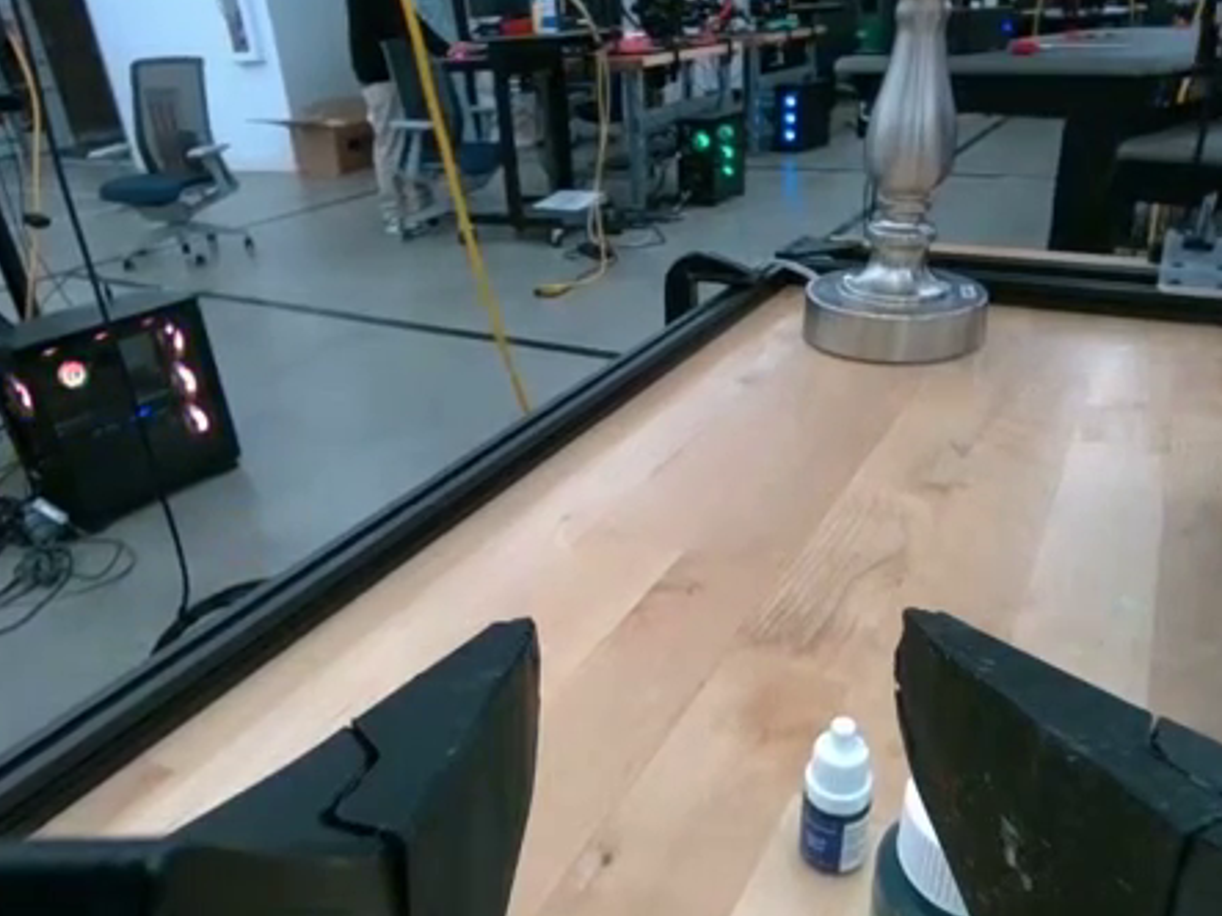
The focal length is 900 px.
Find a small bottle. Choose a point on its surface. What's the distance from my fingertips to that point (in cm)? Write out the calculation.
Where the fingertips would meet: at (710, 637), depth: about 11.0 cm
Small bottle: at (837, 773), depth: about 23.5 cm
Forward = object depth - fingertip depth = 23.5 - 11.0 = 12.5 cm
Right of the fingertips: about 4.5 cm
Down from the fingertips: about 5.8 cm
Distance = sqrt(forward^2 + right^2 + down^2) = sqrt(12.5^2 + 4.5^2 + 5.8^2) = 14.5 cm
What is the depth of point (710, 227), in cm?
334.3
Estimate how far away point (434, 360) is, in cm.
247.7
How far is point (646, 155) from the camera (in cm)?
340.8
